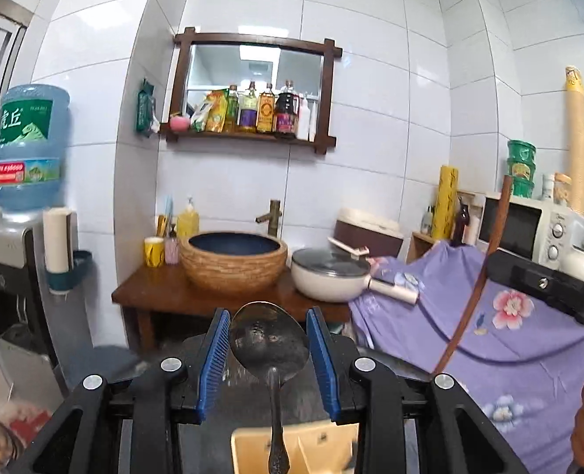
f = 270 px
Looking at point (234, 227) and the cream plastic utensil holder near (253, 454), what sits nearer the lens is the cream plastic utensil holder near (253, 454).
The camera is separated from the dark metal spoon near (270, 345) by 122mm.
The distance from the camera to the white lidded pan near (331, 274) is 827mm.
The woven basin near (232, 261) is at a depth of 784mm.
